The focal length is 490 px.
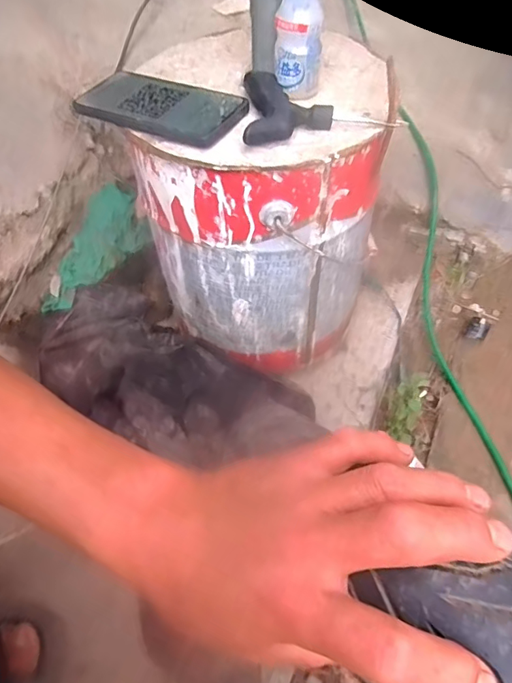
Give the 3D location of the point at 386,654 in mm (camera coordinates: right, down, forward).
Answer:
(49, 117, 182)

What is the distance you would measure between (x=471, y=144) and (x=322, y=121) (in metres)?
0.583

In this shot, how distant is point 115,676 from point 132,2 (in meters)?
1.121

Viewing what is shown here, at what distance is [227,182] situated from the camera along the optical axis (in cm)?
43.3

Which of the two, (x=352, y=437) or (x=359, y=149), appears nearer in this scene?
(x=352, y=437)

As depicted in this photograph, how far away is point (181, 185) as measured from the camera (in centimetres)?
45.9

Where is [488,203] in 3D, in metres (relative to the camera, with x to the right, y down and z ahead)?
(0.392, -0.233, 0.824)

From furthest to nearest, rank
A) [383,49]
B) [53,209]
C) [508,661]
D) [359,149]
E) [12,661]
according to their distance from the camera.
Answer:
[383,49] → [53,209] → [12,661] → [359,149] → [508,661]

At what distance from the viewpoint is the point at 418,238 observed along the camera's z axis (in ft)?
2.598

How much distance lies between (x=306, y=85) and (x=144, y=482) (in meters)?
0.399

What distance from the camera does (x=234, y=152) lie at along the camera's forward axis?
0.425 m

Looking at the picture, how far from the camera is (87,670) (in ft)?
1.733

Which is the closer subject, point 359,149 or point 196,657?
point 359,149

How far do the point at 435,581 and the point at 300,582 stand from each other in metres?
0.060

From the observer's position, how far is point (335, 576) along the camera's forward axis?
8.21 inches

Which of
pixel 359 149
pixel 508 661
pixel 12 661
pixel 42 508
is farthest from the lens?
pixel 12 661

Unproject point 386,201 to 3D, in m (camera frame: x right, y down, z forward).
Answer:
(0.216, -0.231, 0.806)

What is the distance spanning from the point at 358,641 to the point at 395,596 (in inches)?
1.40

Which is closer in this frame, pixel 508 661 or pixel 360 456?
pixel 508 661

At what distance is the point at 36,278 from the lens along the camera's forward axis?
825mm

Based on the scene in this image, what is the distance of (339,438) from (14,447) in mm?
164

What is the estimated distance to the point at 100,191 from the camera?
2.926 feet

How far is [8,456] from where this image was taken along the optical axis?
24.5cm
